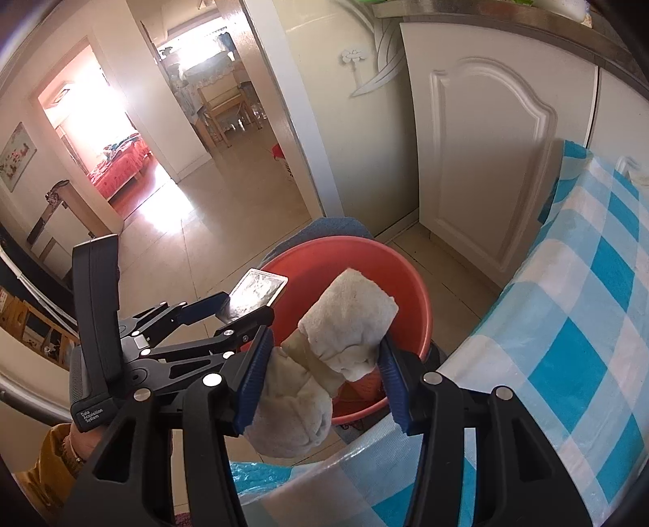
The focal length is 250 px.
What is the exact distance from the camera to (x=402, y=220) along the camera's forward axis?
2.873ft

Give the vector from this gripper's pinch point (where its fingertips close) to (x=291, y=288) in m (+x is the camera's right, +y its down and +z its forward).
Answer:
(-0.049, -0.009, 0.212)

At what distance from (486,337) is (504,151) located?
0.425 m

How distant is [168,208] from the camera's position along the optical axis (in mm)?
1706

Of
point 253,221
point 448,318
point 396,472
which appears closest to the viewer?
point 396,472

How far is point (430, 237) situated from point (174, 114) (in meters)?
2.199

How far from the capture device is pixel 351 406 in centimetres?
34.7

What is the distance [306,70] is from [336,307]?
0.517 meters

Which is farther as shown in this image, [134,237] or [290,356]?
[134,237]

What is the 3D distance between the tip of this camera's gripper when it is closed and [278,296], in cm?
9.0

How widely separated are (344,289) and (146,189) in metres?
3.190

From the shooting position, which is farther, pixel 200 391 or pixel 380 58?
pixel 380 58

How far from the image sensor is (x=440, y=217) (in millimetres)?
679

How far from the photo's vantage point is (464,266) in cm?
75.7

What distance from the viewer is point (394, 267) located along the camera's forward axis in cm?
27.3

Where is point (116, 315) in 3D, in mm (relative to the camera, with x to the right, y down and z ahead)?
(-112, 25, 97)

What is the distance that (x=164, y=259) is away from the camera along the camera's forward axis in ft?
4.298

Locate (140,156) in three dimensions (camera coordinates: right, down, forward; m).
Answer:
(-2.899, -1.748, 2.813)

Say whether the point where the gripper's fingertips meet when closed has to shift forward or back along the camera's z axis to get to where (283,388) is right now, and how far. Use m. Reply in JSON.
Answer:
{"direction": "back", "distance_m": 0.034}

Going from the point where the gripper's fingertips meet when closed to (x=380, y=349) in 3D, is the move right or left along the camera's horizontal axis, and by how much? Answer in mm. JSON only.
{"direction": "right", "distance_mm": 23}

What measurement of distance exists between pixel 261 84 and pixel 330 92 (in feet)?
0.530

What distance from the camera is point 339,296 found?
110mm

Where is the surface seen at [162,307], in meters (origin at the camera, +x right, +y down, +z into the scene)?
(-0.158, 0.038, 0.202)

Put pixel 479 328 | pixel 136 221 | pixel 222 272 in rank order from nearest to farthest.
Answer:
pixel 479 328
pixel 222 272
pixel 136 221

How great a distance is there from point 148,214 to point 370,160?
6.972 feet

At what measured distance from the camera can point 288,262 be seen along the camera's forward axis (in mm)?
310

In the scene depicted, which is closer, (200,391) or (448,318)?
(200,391)
